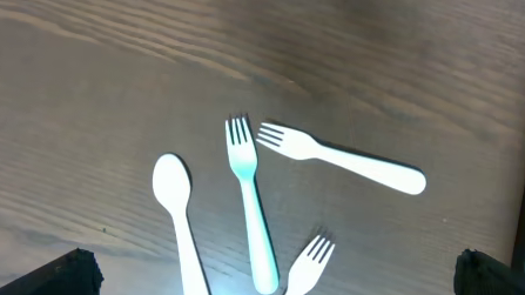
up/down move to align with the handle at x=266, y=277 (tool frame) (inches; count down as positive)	8
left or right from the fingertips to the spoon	left
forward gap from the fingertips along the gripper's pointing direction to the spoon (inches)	9
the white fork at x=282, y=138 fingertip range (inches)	11
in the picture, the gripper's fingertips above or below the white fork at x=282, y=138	below
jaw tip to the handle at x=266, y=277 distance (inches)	10
